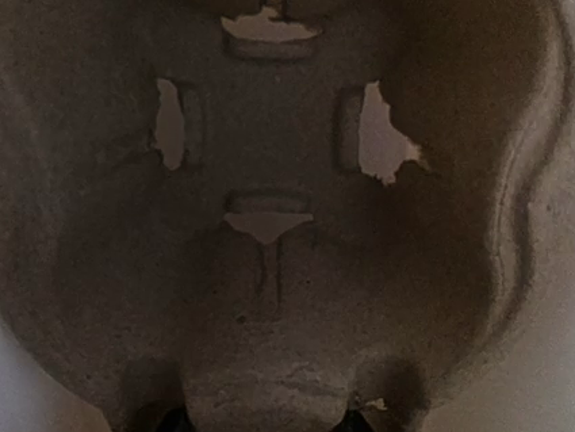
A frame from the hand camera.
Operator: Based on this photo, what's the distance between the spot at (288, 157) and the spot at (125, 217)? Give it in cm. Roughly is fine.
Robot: 4
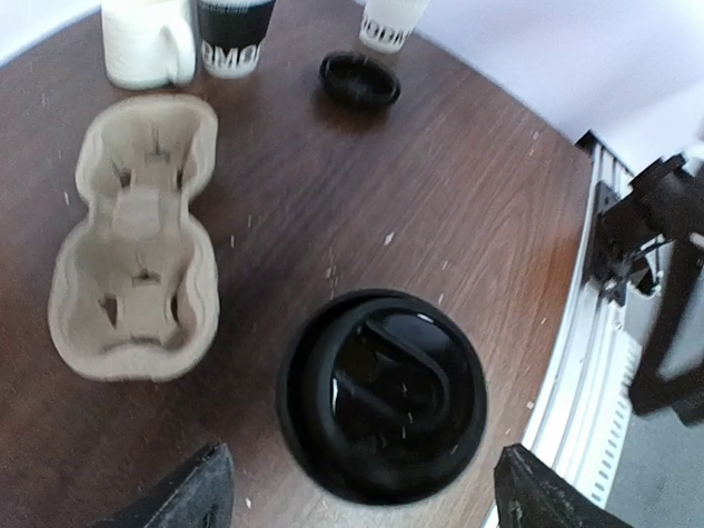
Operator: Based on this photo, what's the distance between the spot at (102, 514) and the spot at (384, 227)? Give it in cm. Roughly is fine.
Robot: 30
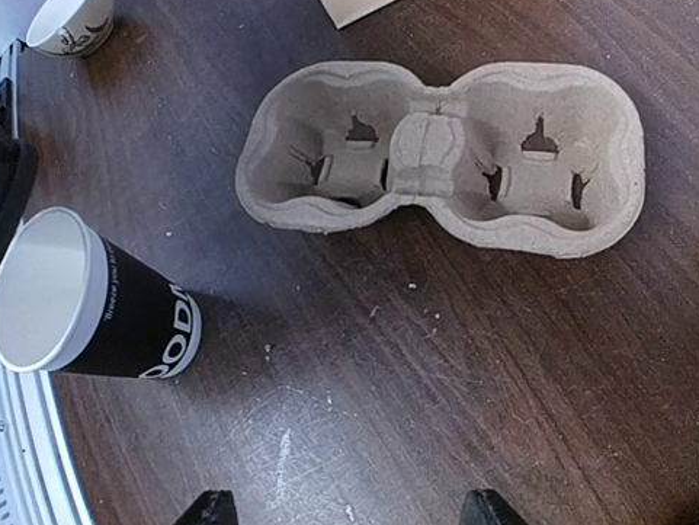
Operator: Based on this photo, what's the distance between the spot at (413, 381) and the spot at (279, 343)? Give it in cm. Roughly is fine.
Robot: 8
